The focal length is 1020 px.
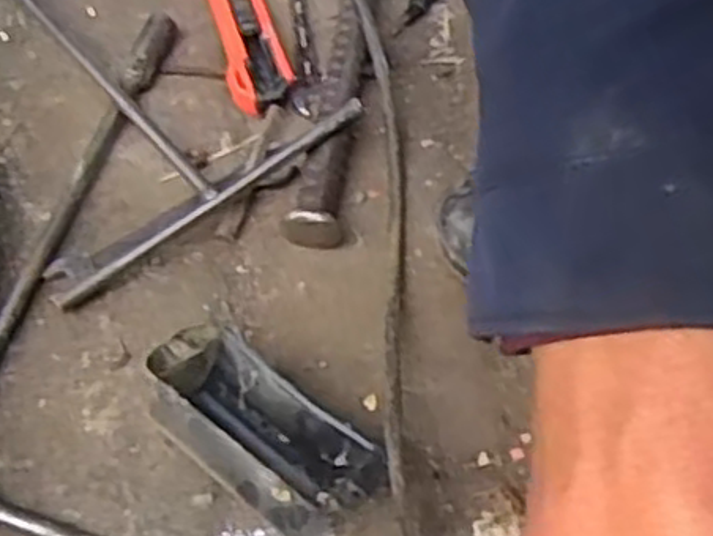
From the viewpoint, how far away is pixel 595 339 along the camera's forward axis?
201mm

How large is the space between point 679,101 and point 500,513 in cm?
27.9

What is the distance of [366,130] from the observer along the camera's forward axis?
1.865 feet

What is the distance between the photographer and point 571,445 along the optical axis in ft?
0.66

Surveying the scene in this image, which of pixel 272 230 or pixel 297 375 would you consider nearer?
pixel 297 375

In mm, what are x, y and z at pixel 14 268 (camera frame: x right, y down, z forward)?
(-174, 0, 513)

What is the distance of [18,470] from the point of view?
0.45m

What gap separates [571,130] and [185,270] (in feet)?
1.10

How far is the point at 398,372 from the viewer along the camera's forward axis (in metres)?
0.46

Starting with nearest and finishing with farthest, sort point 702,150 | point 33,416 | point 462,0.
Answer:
point 702,150
point 33,416
point 462,0

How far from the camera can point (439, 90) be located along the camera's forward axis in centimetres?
59.5

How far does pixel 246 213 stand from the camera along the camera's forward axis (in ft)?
1.75

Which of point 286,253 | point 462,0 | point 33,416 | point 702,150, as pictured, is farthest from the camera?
point 462,0

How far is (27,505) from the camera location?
44.0 cm

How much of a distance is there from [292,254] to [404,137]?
3.96 inches

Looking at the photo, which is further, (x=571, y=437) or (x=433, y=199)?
(x=433, y=199)

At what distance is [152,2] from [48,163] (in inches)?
5.37

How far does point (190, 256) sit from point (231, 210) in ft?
0.11

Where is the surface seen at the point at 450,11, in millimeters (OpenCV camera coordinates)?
(57, -156, 627)

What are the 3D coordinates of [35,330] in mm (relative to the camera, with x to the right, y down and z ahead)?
(-156, 30, 488)

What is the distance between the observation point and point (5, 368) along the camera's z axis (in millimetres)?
476

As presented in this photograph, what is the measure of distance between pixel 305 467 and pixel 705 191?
28.9 cm

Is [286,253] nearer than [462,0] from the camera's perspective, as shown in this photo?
Yes
